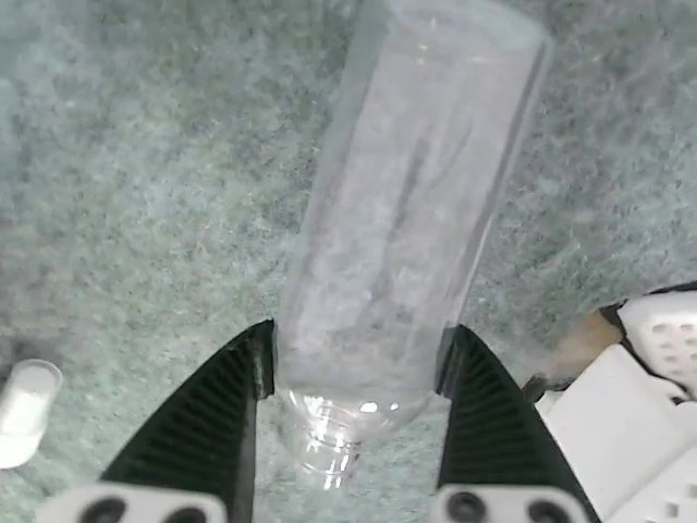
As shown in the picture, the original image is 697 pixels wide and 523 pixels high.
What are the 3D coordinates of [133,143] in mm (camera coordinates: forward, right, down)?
(160, -73, -39)

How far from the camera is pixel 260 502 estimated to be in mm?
244

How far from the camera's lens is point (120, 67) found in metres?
0.149

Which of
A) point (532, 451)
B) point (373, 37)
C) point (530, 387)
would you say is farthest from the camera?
point (530, 387)

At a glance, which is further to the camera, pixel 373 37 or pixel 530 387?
pixel 530 387

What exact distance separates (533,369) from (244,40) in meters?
0.172

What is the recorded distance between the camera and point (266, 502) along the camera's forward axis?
244 millimetres

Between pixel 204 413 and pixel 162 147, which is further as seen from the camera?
pixel 162 147

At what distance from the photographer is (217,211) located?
6.80 inches

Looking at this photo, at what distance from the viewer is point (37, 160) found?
0.160m

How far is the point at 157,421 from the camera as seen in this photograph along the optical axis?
9.2 centimetres

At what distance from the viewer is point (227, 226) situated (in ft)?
0.576

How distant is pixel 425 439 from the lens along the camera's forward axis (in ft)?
0.760

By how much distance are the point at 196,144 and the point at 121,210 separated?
3.7cm

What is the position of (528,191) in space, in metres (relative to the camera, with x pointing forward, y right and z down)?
(0.177, 0.061, -0.026)

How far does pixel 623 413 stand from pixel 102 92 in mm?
199

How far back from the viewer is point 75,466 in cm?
22.5

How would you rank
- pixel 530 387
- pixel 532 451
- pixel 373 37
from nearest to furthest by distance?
1. pixel 532 451
2. pixel 373 37
3. pixel 530 387

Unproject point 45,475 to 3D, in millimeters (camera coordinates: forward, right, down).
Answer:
(225, -144, 98)

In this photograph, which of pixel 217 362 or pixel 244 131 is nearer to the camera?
pixel 217 362

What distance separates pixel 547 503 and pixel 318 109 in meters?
0.127

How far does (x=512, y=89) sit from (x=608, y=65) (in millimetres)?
44

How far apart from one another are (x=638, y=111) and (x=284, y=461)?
0.671 feet
